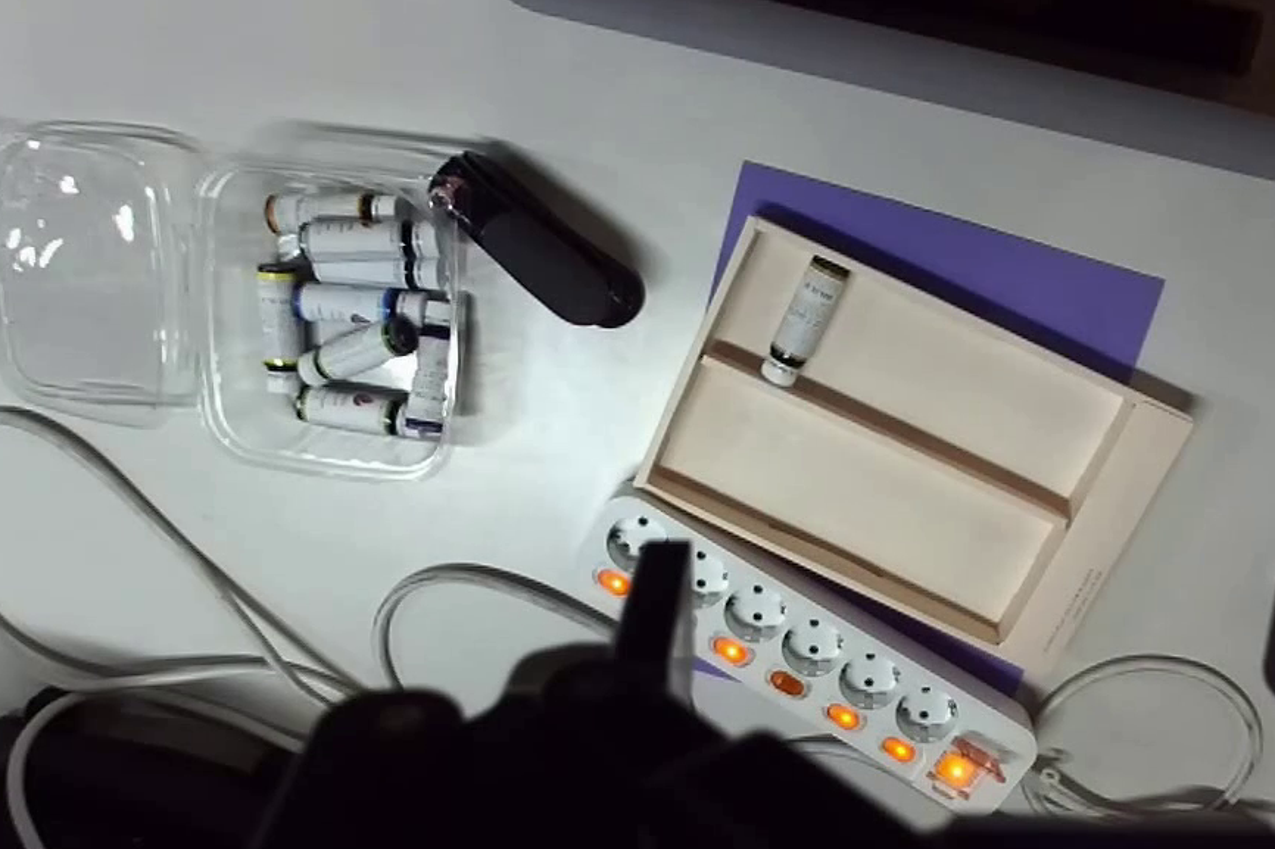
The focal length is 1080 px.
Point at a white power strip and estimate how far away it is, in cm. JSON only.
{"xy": [810, 655], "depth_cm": 68.0}
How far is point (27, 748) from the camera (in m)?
0.704
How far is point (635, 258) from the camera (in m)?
0.651
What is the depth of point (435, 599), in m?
0.723
